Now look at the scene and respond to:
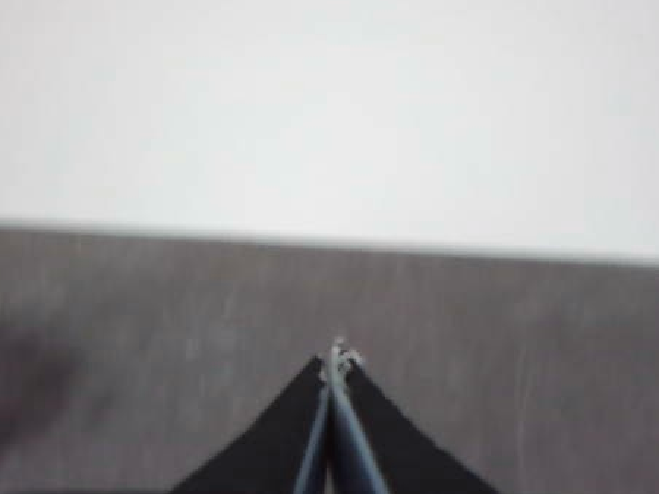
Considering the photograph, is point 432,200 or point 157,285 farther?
point 432,200

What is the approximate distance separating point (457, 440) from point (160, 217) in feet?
1.61

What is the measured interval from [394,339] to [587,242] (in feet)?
1.08

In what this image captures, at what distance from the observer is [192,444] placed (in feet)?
1.52

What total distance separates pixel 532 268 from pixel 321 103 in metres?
0.31

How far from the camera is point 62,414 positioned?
0.49 metres

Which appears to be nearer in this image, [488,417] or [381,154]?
[488,417]

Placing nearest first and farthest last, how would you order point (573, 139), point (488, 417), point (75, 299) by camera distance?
point (488, 417) < point (75, 299) < point (573, 139)

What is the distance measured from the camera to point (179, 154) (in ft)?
2.57

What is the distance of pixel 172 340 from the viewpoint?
589 millimetres

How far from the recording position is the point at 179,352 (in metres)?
0.57

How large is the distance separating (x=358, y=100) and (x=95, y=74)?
0.30 meters

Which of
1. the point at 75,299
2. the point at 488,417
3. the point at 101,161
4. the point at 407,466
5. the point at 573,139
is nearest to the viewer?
the point at 407,466

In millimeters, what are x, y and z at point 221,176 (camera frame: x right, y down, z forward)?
(-129, -85, 793)

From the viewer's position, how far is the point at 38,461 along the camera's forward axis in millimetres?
441

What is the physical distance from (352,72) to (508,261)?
292 millimetres

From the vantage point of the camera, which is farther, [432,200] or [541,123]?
[432,200]

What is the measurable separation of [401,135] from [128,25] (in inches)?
12.74

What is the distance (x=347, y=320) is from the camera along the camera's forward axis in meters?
0.64

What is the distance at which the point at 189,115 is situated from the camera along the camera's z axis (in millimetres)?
761

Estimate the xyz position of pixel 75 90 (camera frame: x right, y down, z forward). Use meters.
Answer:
(-0.288, -0.178, 0.756)

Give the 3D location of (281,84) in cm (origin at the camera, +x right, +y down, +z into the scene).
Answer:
(-5.3, -18.2, 73.8)

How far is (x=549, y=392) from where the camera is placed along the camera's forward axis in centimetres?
54.1
